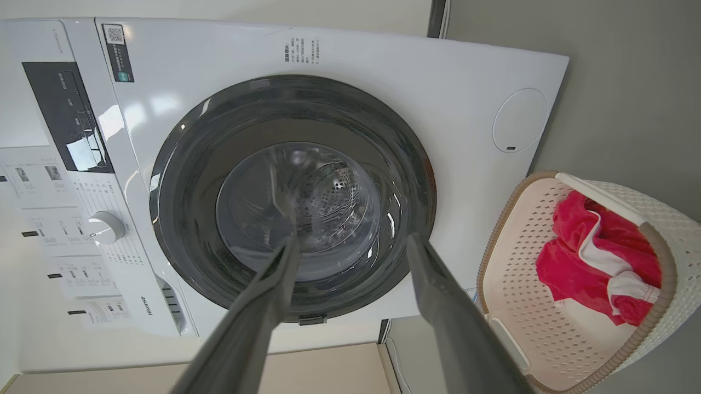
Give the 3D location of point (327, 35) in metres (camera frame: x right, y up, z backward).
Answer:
(-0.028, 0.207, -0.338)

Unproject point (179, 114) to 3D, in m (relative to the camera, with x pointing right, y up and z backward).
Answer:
(-0.237, 0.116, -0.366)

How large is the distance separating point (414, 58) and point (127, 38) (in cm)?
36.6

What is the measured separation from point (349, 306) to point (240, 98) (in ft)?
1.459

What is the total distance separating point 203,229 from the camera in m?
0.443

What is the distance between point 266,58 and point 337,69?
0.092 meters

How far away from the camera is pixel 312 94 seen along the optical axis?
0.355 meters

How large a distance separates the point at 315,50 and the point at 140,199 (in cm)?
36.0

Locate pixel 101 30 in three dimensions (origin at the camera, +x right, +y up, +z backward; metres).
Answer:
(-0.304, 0.205, -0.308)

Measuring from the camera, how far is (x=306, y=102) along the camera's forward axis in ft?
1.178

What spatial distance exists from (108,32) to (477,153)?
546mm

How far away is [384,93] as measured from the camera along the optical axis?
380mm

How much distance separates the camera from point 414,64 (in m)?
0.367

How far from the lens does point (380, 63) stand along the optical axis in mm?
360

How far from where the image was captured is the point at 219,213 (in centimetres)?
45.9

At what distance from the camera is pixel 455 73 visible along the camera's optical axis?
381mm

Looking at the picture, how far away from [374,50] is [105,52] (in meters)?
0.342

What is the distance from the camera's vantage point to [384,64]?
1.185 feet
